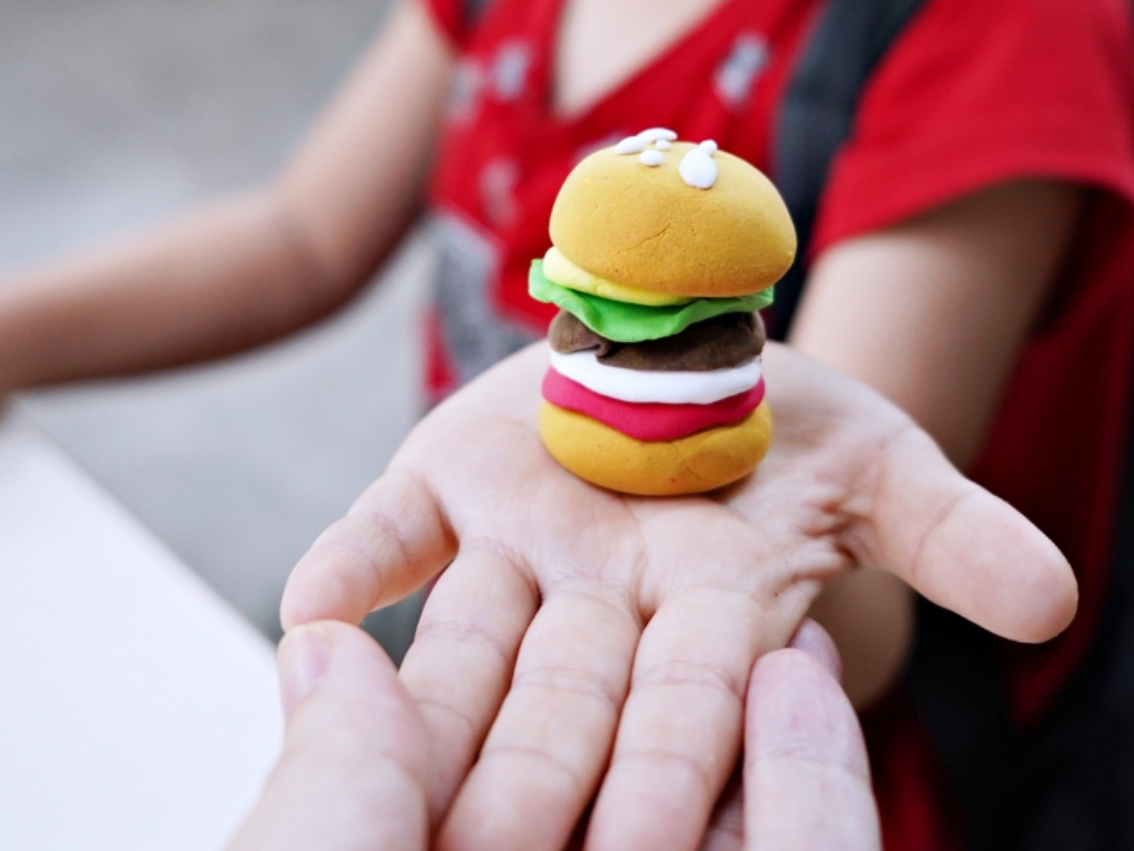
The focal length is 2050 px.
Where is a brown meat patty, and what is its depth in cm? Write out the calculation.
Pixel: (672, 350)
Edges: (553, 344), (764, 344)
Size in the image = 764 - 553 = 211 px
Actual size: about 2.9 cm
Depth = focal length * actual size / size in the image = 2050 * 2.9 / 211 = 28.2 cm
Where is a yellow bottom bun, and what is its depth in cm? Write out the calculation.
Pixel: (654, 457)
Edges: (547, 448), (762, 457)
Size in the image = sqrt((762 - 547)^2 + (457 - 448)^2) = 215 px
Actual size: about 3.0 cm
Depth = focal length * actual size / size in the image = 2050 * 3.0 / 215 = 28.6 cm
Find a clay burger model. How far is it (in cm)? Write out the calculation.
Pixel: (661, 315)
Edges: (647, 495), (673, 135)
Size in the image = sqrt((673 - 647)^2 + (495 - 135)^2) = 361 px
Actual size: about 4.9 cm
Depth = focal length * actual size / size in the image = 2050 * 4.9 / 361 = 27.8 cm
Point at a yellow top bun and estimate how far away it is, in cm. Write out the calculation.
Pixel: (673, 223)
Edges: (554, 206), (795, 241)
Size in the image = sqrt((795 - 554)^2 + (241 - 206)^2) = 244 px
Actual size: about 3.2 cm
Depth = focal length * actual size / size in the image = 2050 * 3.2 / 244 = 26.9 cm
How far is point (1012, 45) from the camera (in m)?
0.421
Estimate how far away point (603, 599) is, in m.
0.281
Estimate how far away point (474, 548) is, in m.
0.281
